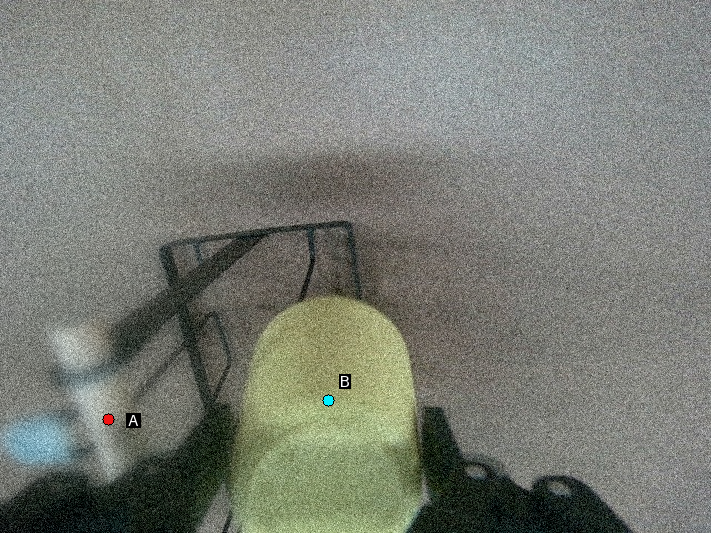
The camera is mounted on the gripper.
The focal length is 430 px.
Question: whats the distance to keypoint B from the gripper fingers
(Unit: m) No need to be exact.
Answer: approx. 0.04 m

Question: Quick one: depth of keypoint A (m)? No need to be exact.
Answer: approx. 0.13 m

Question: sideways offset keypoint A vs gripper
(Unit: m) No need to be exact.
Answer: 0.06 m left

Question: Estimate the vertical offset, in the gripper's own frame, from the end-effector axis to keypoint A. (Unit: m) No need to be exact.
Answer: 0.02 m up

